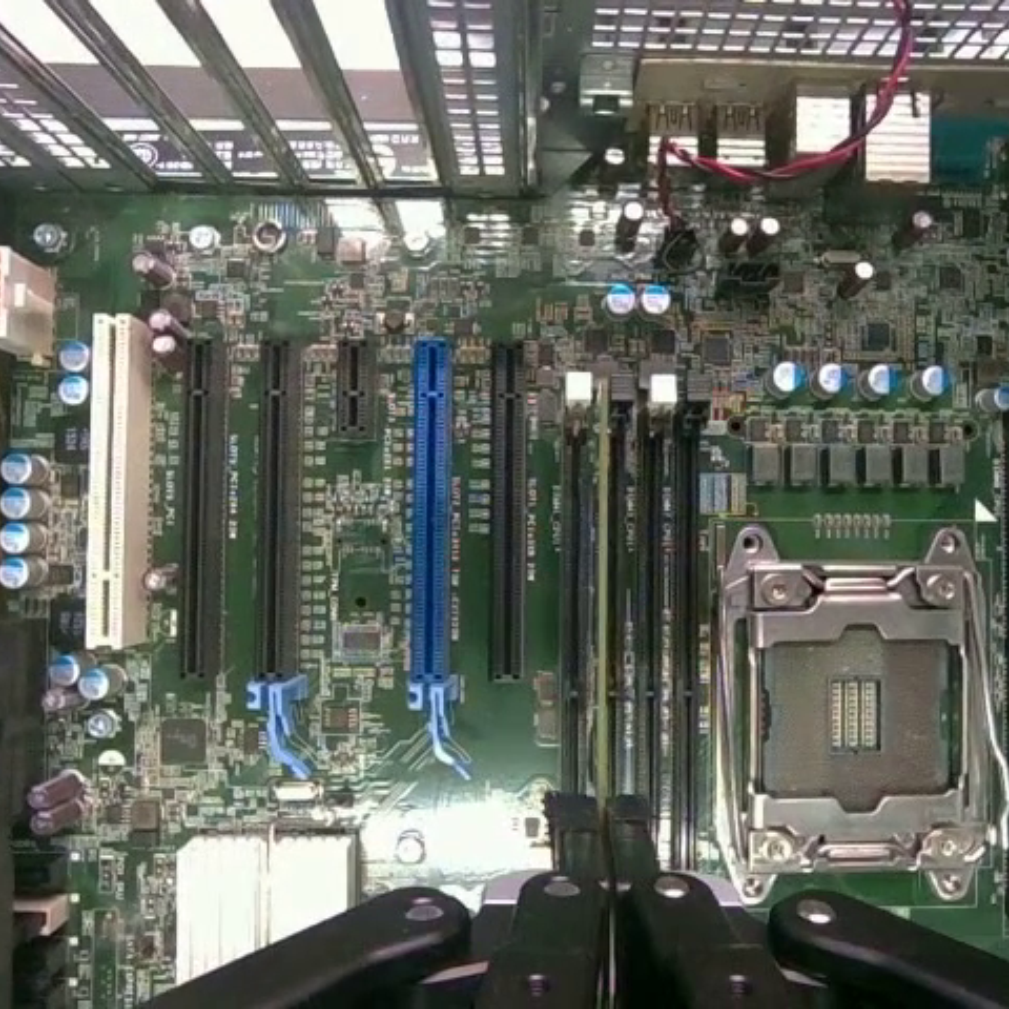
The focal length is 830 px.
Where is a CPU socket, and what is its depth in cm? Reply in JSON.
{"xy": [858, 747], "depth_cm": 22.6}
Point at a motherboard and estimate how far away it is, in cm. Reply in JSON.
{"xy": [442, 524], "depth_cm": 22.3}
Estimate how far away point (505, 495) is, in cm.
22.6
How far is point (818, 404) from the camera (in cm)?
23.1
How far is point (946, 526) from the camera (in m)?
0.231
